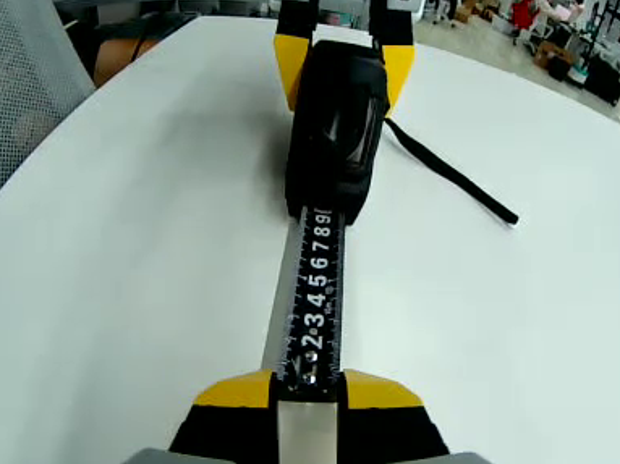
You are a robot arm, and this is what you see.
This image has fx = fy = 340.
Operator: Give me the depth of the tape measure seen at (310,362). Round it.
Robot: 12 centimetres
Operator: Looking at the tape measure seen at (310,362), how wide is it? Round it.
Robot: 2 centimetres
